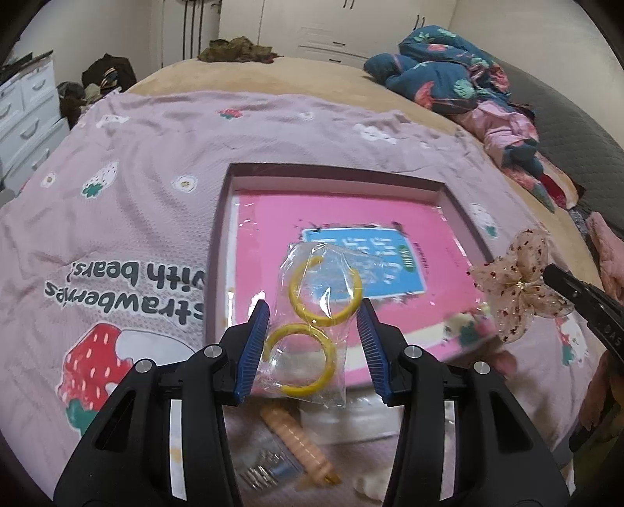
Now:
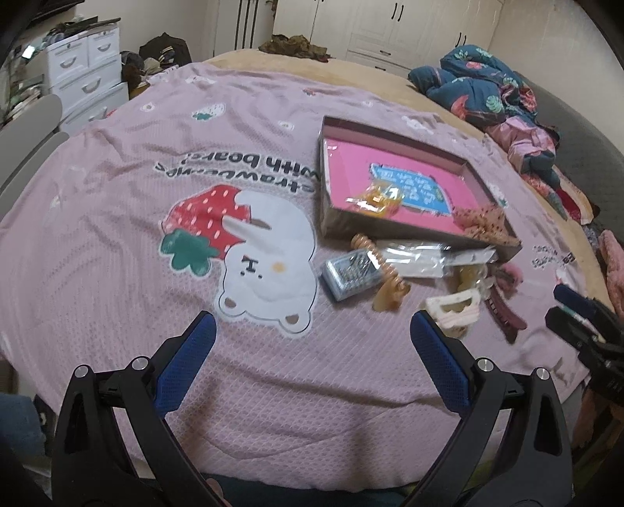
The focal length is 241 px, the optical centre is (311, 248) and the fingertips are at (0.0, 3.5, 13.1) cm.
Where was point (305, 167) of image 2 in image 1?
[197, 273]
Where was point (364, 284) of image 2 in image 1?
[277, 482]
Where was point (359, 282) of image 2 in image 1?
[269, 482]
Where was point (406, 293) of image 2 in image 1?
[336, 483]
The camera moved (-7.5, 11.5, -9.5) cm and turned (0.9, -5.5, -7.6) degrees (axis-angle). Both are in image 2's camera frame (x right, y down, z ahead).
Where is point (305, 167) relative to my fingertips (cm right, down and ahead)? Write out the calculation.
Same point in image 1: (197, 273)
Lens distortion: small
With the camera's turn undone = (197, 273) rotated by (-0.9, 5.5, 7.6) degrees = (222, 263)
Shift in y = 263 - 167 = 96 px
Pixels from centre = 263 - 248 = 15 px
Depth = (focal length * move down - pixels from centre * move ahead) / shift = (241 * 11.5 - 15 * (-9.5)) / 96 = (2771.5 - (-142.5)) / 96 = 2914 / 96 = 30.4 cm
Right of the camera: about -0.9 cm
Down from the camera: about -10.6 cm
Offset = (right, down, depth) - fingertips = (-0.9, -10.6, 30.4) - (0.0, 3.5, 13.1) = (-0.9, -14.1, 17.3) cm
Between the fingers? no
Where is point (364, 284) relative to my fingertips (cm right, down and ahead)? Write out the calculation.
Same point in image 1: (277, 482)
Lens distortion: too large to triangulate
Depth: about 19.1 cm
Right of the camera = (x - centre x) * depth / focal length = (364 - 311) * 19.1 / 241 = 4.2 cm
Down from the camera = (y - centre y) * depth / focal length = (284 - 248) * 19.1 / 241 = 2.9 cm
Offset = (right, down, depth) - fingertips = (4.2, 2.9, 19.1) - (0.0, 3.5, 13.1) = (4.2, -0.6, 6.0) cm
Between the fingers? no
